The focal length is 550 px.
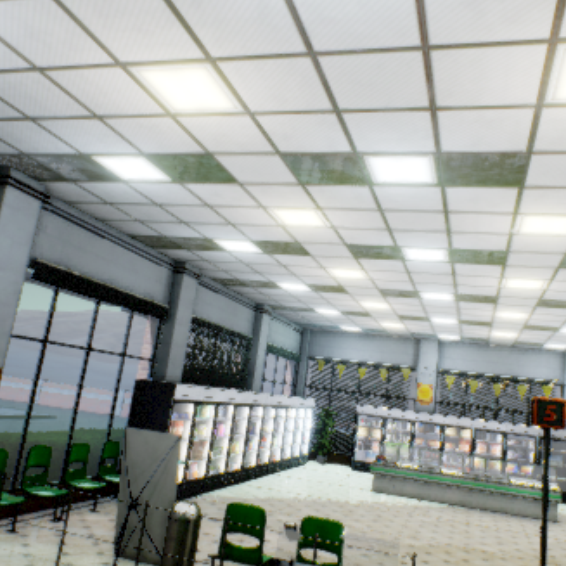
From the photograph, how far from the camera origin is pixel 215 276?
46.0 ft

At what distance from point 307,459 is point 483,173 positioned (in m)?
15.8

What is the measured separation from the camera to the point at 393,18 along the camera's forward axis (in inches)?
150

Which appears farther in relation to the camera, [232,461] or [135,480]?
[232,461]

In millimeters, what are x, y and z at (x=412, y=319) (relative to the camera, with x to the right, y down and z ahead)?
(3982, 1089, 16535)

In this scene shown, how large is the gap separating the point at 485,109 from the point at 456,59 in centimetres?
79

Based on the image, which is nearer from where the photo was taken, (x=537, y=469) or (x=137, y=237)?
(x=137, y=237)

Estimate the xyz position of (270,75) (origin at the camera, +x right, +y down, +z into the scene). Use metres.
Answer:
(-0.09, -1.79, 4.77)

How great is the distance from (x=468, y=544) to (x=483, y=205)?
6934 mm

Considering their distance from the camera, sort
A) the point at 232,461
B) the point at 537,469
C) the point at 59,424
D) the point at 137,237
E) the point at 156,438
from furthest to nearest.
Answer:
the point at 59,424 > the point at 537,469 > the point at 232,461 > the point at 137,237 > the point at 156,438

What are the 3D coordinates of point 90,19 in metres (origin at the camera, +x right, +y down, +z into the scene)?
(-1.48, -2.05, 4.41)

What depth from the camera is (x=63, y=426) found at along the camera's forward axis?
79.4ft

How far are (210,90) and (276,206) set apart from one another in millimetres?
3089

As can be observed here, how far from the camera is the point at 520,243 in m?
8.17

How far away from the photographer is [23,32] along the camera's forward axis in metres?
4.73

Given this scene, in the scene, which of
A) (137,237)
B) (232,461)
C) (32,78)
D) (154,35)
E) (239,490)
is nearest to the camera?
(154,35)

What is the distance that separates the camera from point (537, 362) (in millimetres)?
19375

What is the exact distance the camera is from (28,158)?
25.1 ft

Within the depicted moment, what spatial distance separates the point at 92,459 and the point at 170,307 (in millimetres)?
3515

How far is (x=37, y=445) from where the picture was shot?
8.78 metres

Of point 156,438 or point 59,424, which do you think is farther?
point 59,424

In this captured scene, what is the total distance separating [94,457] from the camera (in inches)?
432

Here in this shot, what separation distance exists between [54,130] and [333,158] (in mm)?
3259
